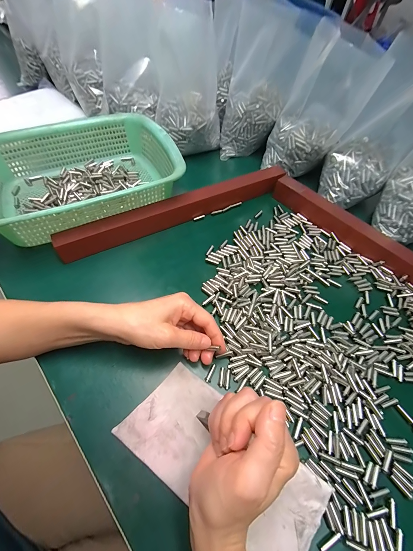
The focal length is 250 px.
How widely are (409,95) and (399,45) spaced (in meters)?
0.06

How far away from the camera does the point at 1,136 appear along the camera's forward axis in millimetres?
395

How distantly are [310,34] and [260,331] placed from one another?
18.55 inches

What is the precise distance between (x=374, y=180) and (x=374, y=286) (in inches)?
6.89

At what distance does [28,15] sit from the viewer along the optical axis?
554mm

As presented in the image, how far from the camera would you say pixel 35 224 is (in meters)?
0.32

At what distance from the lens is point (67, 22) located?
527 mm

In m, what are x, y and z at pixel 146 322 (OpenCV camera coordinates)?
(-0.058, 0.046, 0.239)

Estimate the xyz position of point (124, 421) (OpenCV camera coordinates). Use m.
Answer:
(-0.082, 0.146, 0.247)

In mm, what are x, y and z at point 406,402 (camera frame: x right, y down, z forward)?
(218, 139, 270)

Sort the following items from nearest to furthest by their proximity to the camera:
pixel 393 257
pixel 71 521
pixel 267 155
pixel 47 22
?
pixel 71 521, pixel 393 257, pixel 267 155, pixel 47 22

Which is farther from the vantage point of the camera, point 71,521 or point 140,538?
point 71,521

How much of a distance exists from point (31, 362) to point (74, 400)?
19.13 inches

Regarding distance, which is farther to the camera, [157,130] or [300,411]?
[157,130]

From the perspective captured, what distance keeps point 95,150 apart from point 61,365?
0.40 meters

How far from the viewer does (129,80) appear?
1.584 ft

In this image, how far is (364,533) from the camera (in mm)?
208

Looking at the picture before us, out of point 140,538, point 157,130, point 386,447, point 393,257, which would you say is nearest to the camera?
point 140,538

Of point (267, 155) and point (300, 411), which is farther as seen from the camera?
point (267, 155)

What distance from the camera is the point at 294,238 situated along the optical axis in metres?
0.40

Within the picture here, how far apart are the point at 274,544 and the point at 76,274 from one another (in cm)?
36.2

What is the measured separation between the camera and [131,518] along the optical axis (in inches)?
8.25

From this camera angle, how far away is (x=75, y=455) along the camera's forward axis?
32.8 centimetres
